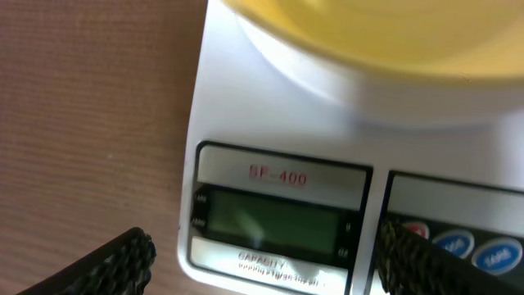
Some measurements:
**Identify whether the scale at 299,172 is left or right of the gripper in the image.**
right

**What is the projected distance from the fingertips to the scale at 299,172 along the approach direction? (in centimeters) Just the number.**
1.6

